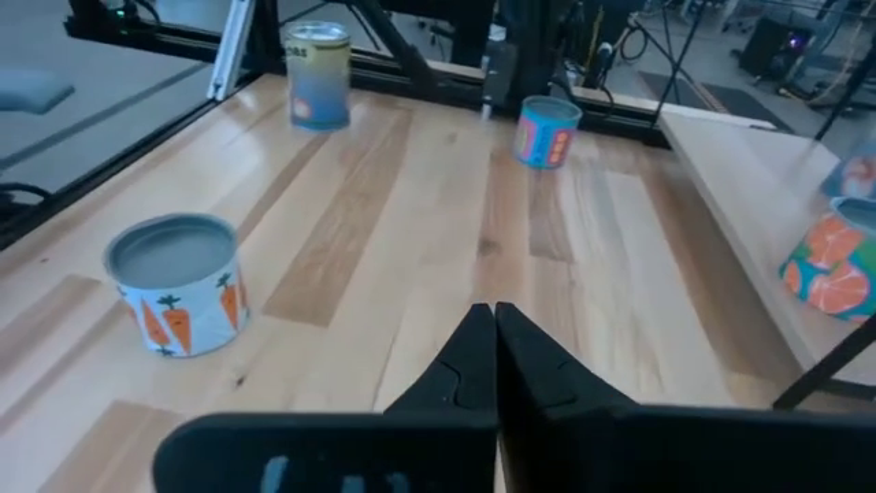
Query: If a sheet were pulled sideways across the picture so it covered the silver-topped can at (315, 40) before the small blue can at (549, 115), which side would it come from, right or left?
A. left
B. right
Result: A
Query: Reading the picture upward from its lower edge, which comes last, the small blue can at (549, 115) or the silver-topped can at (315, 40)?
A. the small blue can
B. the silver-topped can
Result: B
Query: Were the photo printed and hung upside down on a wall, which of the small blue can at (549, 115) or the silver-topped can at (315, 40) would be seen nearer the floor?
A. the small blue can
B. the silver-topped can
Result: B
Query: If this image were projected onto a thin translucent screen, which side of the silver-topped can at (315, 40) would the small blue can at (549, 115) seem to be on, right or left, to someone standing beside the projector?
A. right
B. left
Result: A
